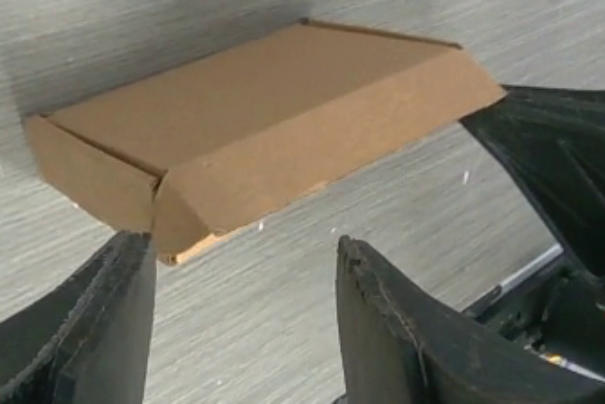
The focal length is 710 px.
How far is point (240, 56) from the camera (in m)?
0.277
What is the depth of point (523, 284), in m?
0.499
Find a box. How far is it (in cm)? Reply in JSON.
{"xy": [182, 156], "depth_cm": 19.5}
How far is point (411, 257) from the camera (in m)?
0.410
